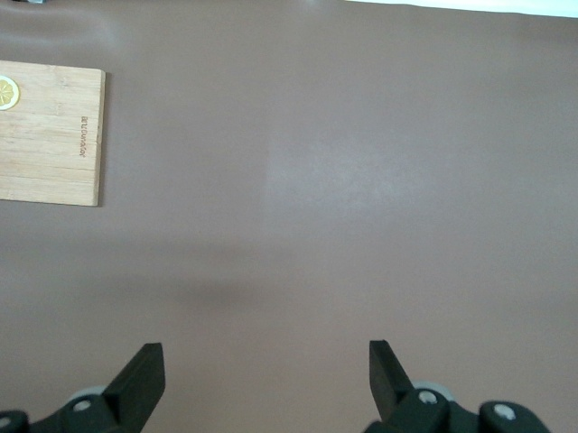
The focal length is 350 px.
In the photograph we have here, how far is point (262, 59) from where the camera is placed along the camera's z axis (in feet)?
2.024

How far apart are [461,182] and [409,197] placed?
99 mm

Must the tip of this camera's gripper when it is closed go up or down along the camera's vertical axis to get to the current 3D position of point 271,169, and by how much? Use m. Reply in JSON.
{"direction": "up", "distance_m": 0.147}

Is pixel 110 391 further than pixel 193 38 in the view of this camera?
No

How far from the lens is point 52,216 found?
24.47 inches

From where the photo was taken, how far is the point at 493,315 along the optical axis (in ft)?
2.094

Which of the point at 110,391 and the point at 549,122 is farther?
the point at 549,122

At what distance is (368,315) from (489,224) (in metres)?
0.276

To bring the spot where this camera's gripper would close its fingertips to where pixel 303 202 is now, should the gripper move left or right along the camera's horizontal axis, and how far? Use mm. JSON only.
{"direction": "right", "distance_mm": 34}

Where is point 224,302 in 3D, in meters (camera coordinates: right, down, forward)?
(-0.121, 0.154, 0.632)

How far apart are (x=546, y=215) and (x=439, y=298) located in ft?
0.814

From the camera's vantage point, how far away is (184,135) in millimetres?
620

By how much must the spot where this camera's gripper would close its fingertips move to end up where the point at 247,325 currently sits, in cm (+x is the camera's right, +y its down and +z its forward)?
(-6.8, 13.5, 47.1)

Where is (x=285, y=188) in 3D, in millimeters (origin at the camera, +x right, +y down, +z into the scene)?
(-9, -53, 626)

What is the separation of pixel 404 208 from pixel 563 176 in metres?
0.297

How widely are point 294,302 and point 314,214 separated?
0.539 ft

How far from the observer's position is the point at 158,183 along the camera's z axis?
62.3 centimetres

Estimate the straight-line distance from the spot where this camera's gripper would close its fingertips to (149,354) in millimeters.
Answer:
52

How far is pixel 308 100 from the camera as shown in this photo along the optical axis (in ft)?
2.035

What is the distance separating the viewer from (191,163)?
622 millimetres

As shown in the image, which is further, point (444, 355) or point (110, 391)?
point (444, 355)

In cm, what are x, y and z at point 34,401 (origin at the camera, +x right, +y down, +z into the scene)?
(-46.7, 33.6, 63.2)

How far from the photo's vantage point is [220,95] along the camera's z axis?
61.8cm

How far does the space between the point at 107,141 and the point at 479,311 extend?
2.432ft

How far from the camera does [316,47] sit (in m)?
0.617
